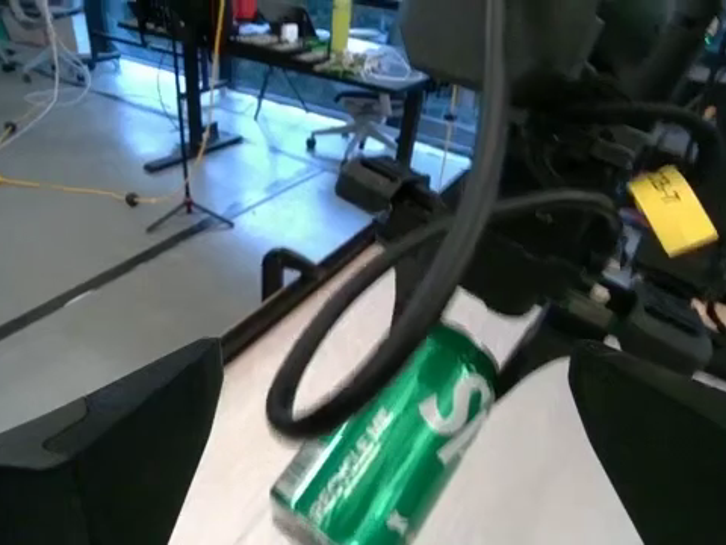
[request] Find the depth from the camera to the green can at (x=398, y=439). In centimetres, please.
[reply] approx. 21.3 centimetres
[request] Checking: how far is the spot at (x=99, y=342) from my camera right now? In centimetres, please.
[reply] approx. 156.7 centimetres
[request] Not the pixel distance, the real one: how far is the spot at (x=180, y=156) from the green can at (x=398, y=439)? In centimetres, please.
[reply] approx. 284.7 centimetres
